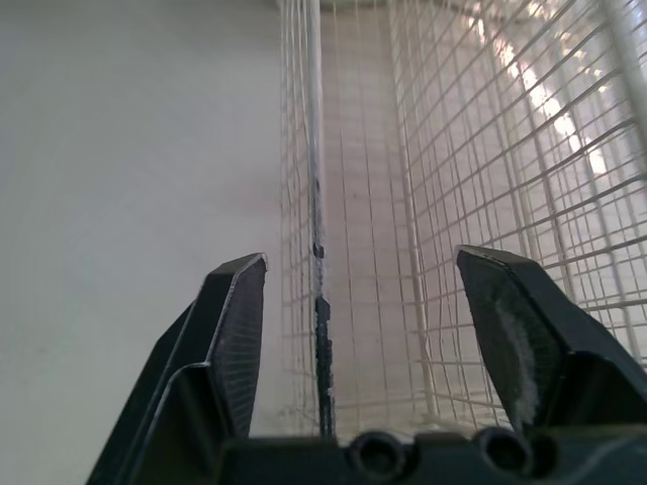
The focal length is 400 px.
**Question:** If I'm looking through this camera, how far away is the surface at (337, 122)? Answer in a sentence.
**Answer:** From the lens, the surface at (337, 122) is about 9.1 inches away.

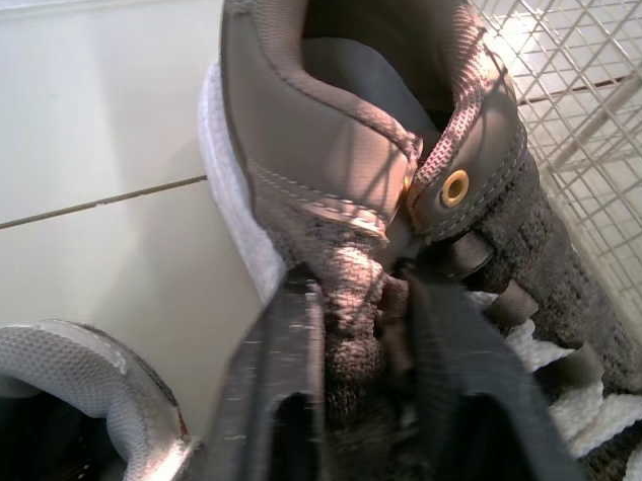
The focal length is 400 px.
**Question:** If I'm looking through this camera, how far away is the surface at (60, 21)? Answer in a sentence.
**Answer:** From the lens, the surface at (60, 21) is about 7.8 inches away.

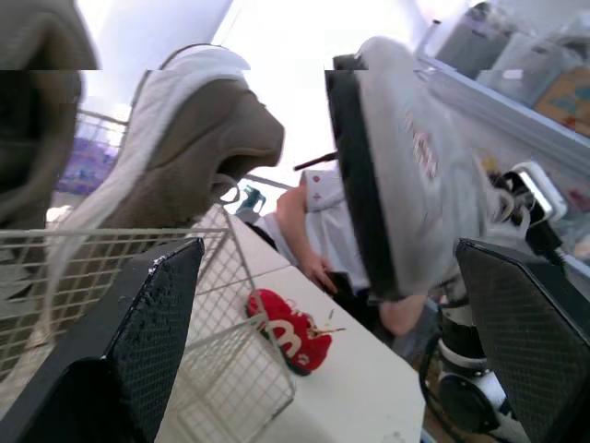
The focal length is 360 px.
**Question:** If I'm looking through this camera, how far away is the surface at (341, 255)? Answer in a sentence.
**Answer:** From the lens, the surface at (341, 255) is about 44.0 inches away.

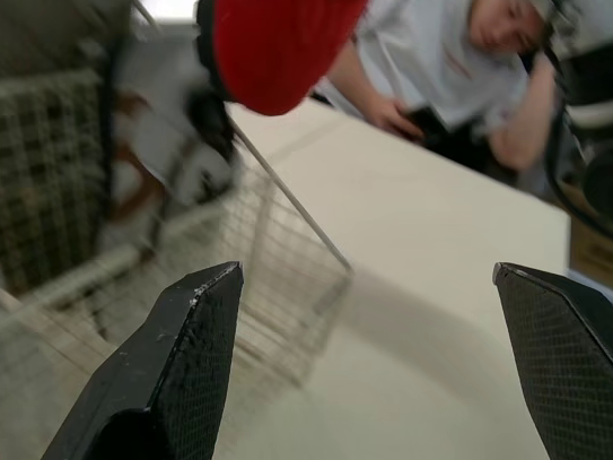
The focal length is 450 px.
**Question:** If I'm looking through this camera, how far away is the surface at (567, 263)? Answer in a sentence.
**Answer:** From the lens, the surface at (567, 263) is about 20.9 inches away.

